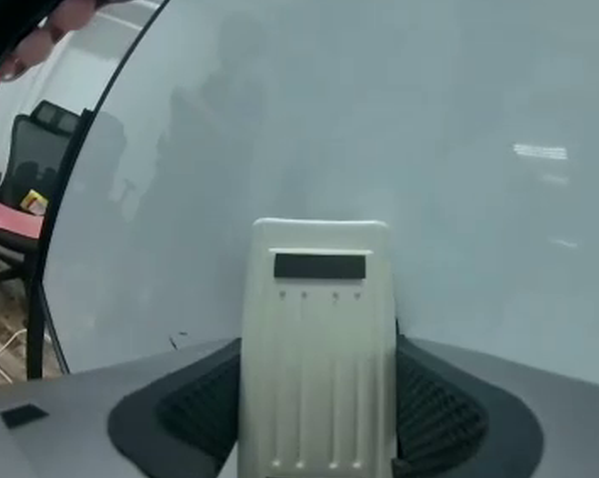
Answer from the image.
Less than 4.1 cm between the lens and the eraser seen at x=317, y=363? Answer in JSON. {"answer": false}
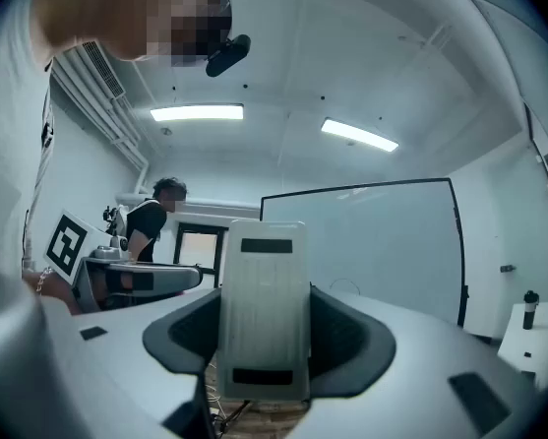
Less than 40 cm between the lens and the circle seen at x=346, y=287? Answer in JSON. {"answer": false}
